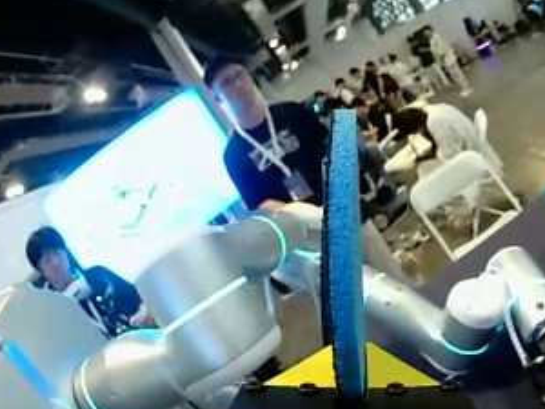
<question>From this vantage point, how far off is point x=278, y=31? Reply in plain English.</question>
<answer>Point x=278, y=31 sits 6.86 metres from the camera.</answer>
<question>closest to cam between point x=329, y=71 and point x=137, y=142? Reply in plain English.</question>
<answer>In the comparison between point x=329, y=71 and point x=137, y=142, the closer to the camera is point x=137, y=142.</answer>
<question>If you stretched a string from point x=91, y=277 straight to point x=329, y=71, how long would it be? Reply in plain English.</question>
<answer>The distance of point x=91, y=277 from point x=329, y=71 is about 6.13 metres.</answer>
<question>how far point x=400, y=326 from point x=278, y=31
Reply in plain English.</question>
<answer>A string stretched from point x=400, y=326 to point x=278, y=31 would measure 7.17 metres.</answer>
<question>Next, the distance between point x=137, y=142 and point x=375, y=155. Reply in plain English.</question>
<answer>The estimated distance from point x=375, y=155 to point x=137, y=142 is 2.27 metres.</answer>
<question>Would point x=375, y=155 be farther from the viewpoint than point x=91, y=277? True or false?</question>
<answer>True.</answer>
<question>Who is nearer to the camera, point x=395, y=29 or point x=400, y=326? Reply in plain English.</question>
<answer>Out of point x=395, y=29 and point x=400, y=326, closest to the camera is point x=400, y=326.</answer>
